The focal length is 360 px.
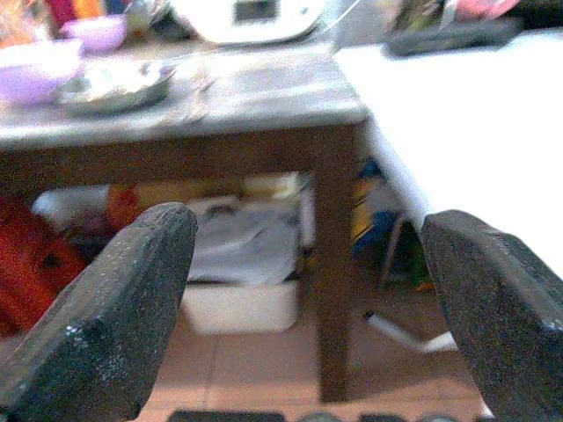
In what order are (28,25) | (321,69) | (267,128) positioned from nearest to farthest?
(267,128), (321,69), (28,25)

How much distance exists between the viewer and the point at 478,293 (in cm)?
7.6

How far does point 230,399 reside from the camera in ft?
2.789

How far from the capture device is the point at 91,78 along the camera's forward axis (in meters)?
0.512

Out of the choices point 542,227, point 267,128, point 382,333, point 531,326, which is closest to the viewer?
point 531,326

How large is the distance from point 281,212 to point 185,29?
20.85 inches

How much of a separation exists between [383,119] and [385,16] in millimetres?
799

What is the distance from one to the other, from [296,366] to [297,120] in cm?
70.7

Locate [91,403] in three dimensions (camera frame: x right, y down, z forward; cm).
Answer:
(-3.1, 3.2, 5.8)

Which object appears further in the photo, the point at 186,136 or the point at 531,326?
the point at 186,136

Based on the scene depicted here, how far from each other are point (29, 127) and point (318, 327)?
0.542m

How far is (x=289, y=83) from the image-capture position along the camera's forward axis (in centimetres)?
46.2

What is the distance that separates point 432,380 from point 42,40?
1.214 m

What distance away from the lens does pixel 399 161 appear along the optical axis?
27.6 cm

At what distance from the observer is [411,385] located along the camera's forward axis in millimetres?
833

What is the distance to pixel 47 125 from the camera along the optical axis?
425mm

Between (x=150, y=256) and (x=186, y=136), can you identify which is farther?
(x=186, y=136)

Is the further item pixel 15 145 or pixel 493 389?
pixel 15 145

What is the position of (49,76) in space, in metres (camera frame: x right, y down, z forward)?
(-0.312, -0.175, 0.483)

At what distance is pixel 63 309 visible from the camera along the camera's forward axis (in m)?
0.060

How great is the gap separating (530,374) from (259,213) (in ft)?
3.081

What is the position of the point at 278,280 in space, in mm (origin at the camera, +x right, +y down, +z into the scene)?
(-7, 180, 859)

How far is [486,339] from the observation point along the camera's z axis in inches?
2.90
